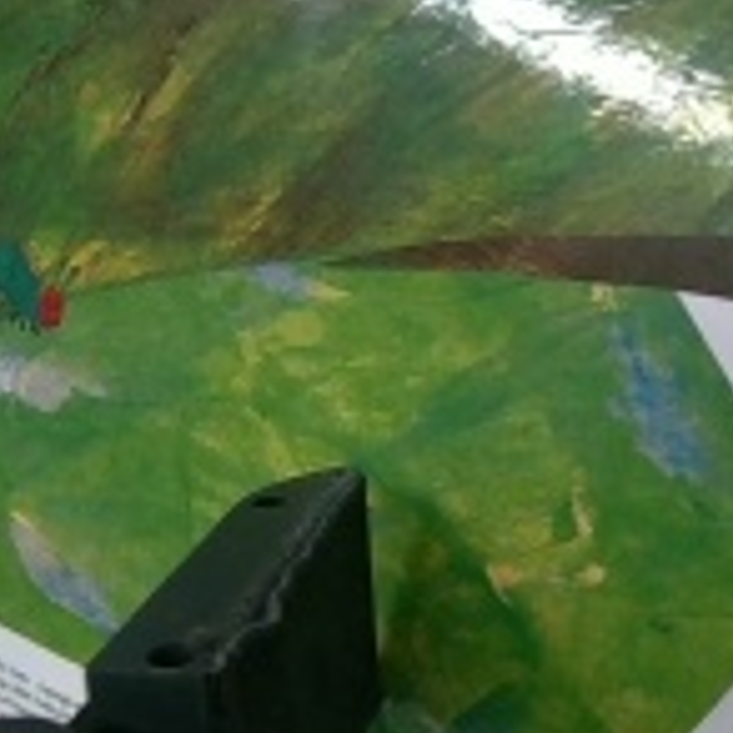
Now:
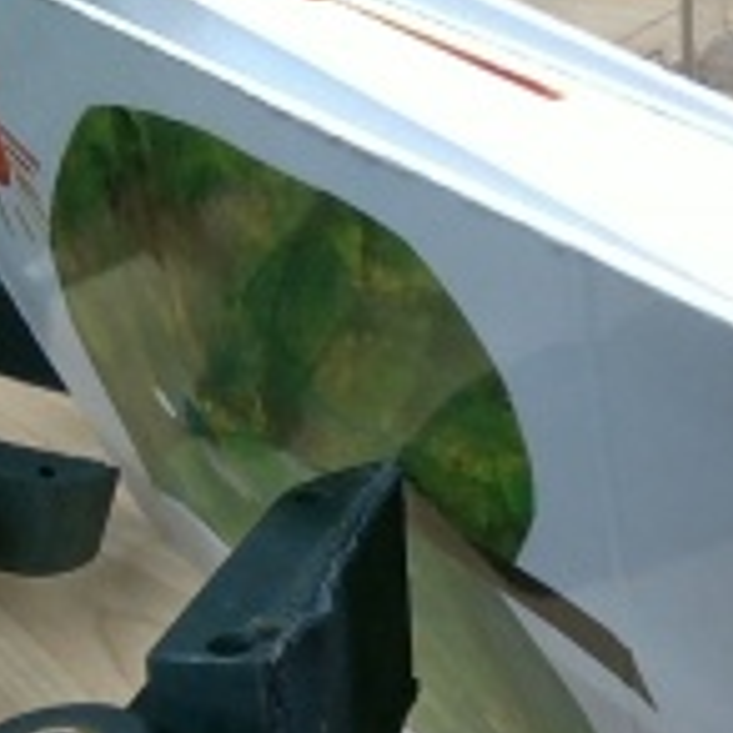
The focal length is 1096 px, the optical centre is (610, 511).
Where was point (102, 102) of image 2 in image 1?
out of view
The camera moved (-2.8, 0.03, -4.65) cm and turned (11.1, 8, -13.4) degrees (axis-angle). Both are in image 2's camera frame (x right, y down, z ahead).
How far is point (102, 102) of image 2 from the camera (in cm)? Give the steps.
In image 1: out of view, so can't triangulate
Estimated depth: about 11.6 cm
